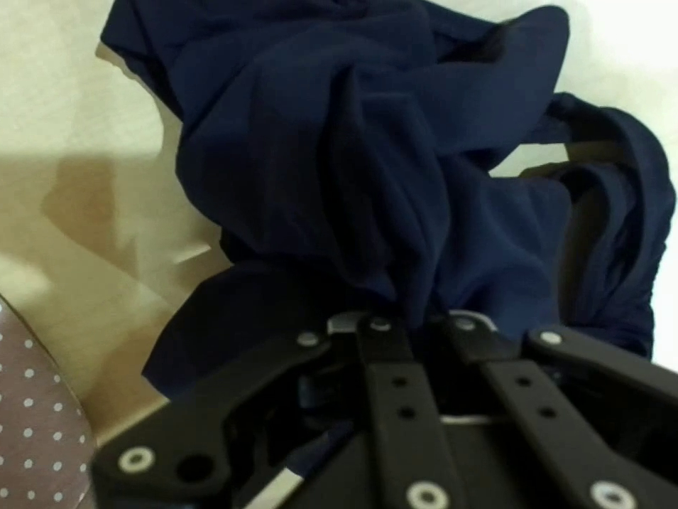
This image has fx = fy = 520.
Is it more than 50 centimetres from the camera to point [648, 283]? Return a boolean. false
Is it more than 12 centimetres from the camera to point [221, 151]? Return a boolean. true
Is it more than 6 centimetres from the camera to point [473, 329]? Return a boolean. true
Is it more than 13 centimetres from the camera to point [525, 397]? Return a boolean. false
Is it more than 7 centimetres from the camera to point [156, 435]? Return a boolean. true
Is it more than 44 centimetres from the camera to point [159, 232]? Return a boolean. false
